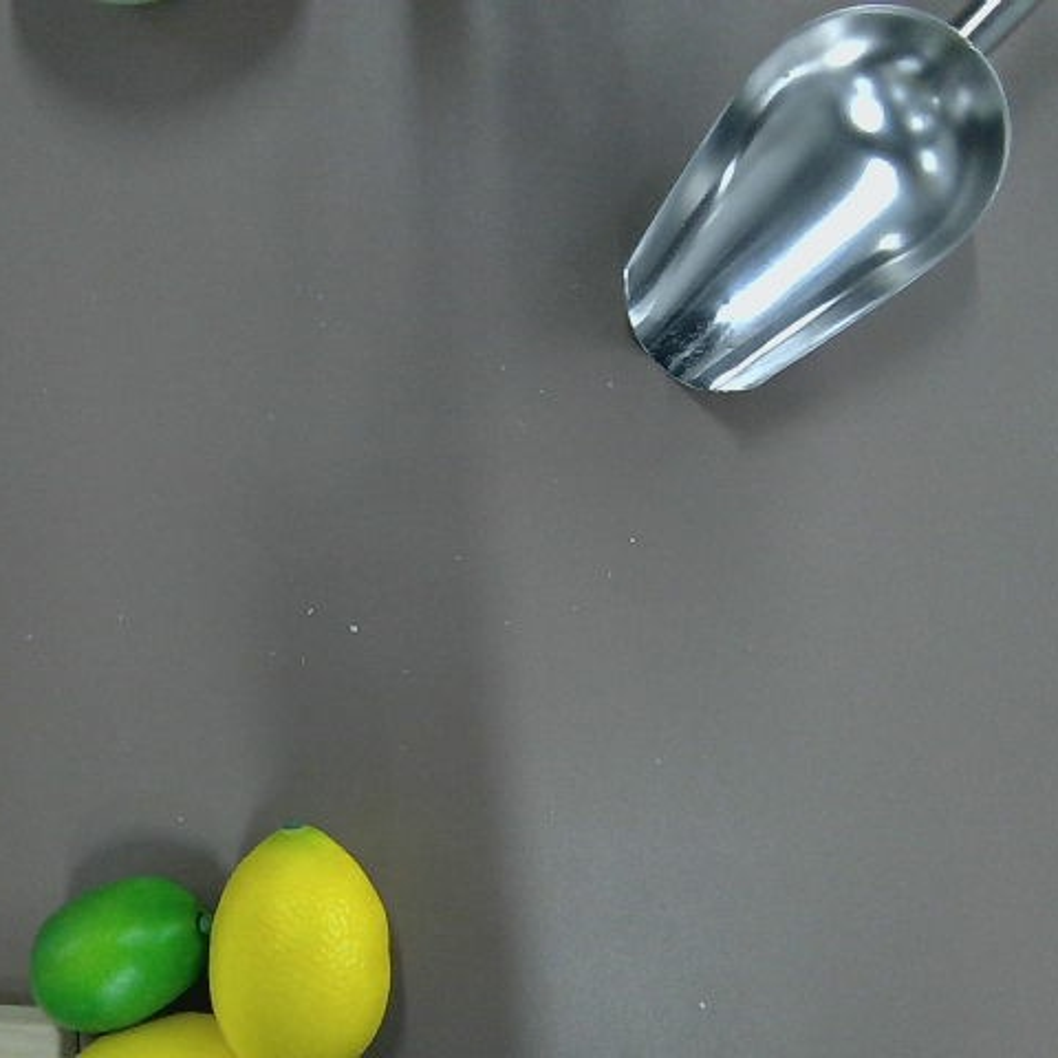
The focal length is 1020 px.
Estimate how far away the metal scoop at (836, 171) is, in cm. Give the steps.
Actual span ≈ 9.5 cm
Edges: (747, 82), (931, 265)
Span in pixels = √((931 − 747)² + (265 − 82)²) = 260 px
Depth = focal length × actual span ÷ span in pixels = 1020 × 9.5 ÷ 260 = 37.3 cm
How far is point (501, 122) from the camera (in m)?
0.42
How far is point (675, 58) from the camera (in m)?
0.41
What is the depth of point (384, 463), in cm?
42.2
